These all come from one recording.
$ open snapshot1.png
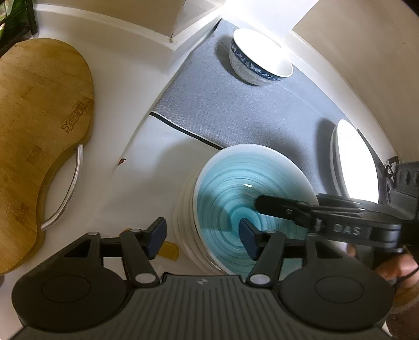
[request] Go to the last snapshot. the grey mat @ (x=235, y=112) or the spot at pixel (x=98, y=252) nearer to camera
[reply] the spot at pixel (x=98, y=252)
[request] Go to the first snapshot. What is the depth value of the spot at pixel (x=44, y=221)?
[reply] about 13.7 cm
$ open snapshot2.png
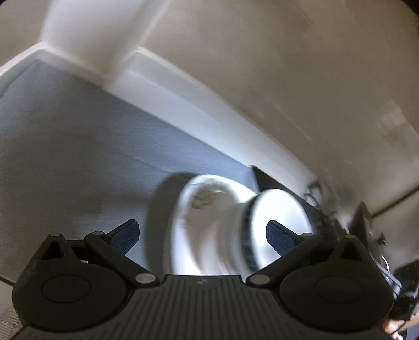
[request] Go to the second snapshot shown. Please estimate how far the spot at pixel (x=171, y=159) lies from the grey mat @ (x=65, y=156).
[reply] about 16.2 cm
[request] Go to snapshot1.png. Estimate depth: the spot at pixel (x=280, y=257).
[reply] about 7.4 cm
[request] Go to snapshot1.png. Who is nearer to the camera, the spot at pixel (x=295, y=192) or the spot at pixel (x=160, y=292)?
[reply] the spot at pixel (x=160, y=292)
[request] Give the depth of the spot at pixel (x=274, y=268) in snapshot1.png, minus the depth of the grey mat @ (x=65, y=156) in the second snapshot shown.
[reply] -13.3 cm
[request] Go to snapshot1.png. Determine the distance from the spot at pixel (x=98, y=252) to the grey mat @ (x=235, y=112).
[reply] about 24.9 cm
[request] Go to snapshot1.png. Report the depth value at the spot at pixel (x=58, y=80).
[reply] about 16.8 cm
